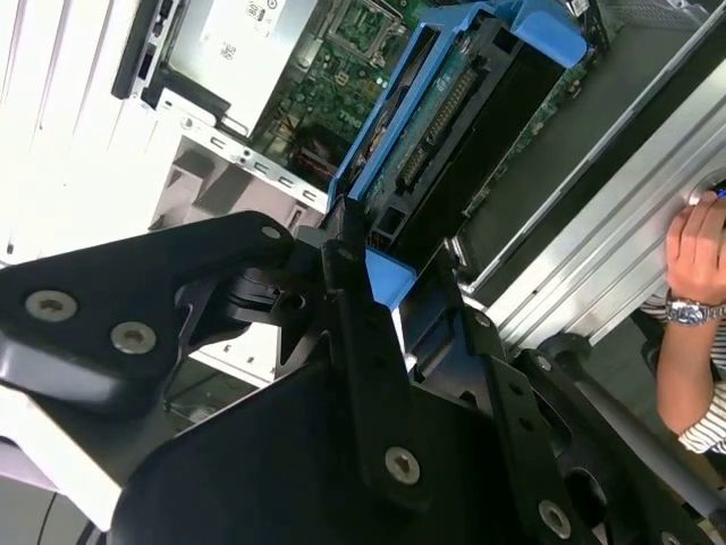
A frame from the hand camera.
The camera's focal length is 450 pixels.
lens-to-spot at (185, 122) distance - 34.2 cm
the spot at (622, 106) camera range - 34.3 cm
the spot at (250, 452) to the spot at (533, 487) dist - 4.5 cm
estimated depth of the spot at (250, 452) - 6.3 cm
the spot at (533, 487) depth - 7.2 cm
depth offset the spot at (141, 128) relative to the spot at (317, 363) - 43.3 cm
